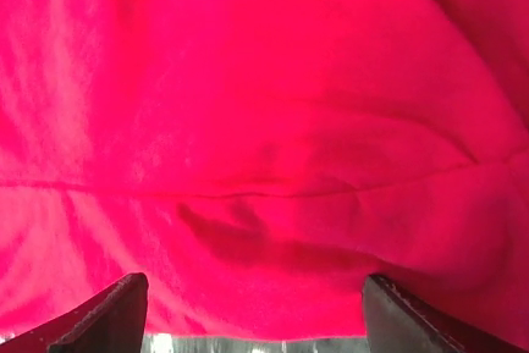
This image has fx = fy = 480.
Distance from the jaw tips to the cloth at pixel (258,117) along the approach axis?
It's 3.3 centimeters.
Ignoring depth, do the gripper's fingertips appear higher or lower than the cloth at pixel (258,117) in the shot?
In the shot, the gripper's fingertips appear lower than the cloth at pixel (258,117).
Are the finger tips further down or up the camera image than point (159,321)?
In the camera image, the finger tips appear further up.
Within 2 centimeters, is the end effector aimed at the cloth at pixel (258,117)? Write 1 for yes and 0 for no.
0
